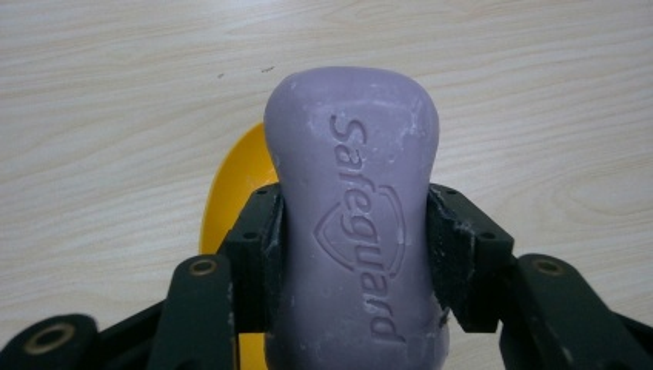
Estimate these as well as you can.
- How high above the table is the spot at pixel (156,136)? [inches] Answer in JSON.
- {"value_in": 0.0}
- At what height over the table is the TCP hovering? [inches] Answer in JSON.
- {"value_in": 3.7}
